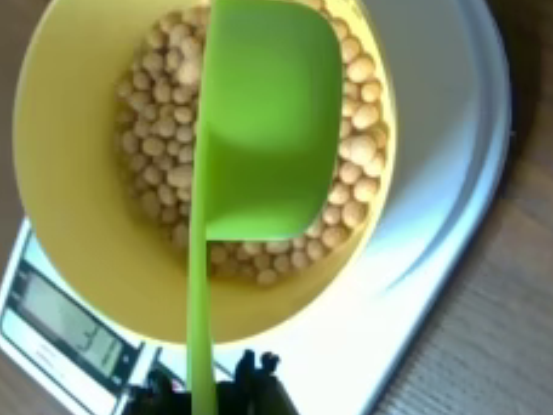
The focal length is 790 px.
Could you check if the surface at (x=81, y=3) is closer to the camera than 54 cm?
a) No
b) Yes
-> b) Yes
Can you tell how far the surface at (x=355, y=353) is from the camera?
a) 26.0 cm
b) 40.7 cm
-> a) 26.0 cm
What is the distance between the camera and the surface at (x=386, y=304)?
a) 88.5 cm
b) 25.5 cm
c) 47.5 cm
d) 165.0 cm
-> b) 25.5 cm
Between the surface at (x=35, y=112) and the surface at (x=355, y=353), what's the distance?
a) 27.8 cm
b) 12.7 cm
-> b) 12.7 cm
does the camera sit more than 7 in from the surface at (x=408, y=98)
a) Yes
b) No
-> a) Yes
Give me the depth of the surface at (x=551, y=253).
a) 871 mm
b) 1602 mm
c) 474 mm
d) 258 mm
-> d) 258 mm
